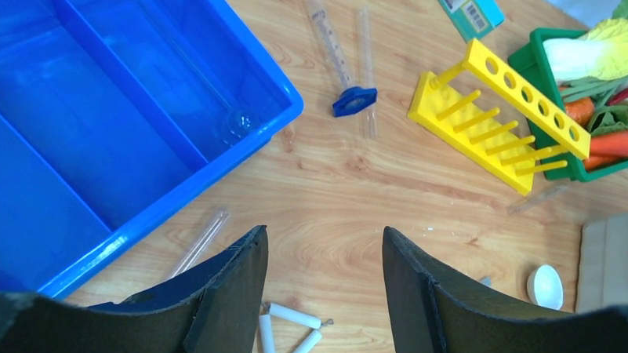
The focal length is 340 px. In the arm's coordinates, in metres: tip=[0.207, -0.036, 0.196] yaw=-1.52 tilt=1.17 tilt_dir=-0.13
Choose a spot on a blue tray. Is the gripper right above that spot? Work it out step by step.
Blue tray: pixel (142, 93)
Spot straight below the gripper: (241, 252)
Gap right in the picture: about -0.095 m
Gap up in the picture: about 0.117 m
Picture right, in the arm's axes = (cos(yaw), sin(yaw)) = (cos(-1.52), sin(-1.52)) = (0.051, -0.999)
Picture up, in the arm's axes = (-sin(yaw), cos(yaw)) = (0.999, 0.051)
Move = gap right * picture right + gap up * picture up = -0.095 * (0.051, -0.999) + 0.117 * (0.999, 0.051) = (0.112, 0.101) m
New position = tip + move = (0.207, -0.036) + (0.112, 0.101) = (0.319, 0.065) m
Length of the move = sqrt(0.112^2 + 0.101^2) = 0.151 m
Lined up (within 0.02 m)? 0.151 >= 0.02, so no
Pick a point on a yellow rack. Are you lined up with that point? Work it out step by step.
Yellow rack: pixel (444, 111)
Spot straight below the gripper: (241, 252)
Gap right in the picture: about 0.242 m
Gap up in the picture: about 0.188 m
Picture right, in the arm's axes = (cos(yaw), sin(yaw)) = (cos(-1.52), sin(-1.52)) = (0.051, -0.999)
Picture up, in the arm's axes = (-sin(yaw), cos(yaw)) = (0.999, 0.051)
Move = gap right * picture right + gap up * picture up = 0.242 * (0.051, -0.999) + 0.188 * (0.999, 0.051) = (0.200, -0.232) m
New position = tip + move = (0.207, -0.036) + (0.200, -0.232) = (0.407, -0.268) m
Length of the move = sqrt(0.200^2 + (-0.232)^2) = 0.306 m
Lined up (within 0.02 m)? 0.306 >= 0.02, so no
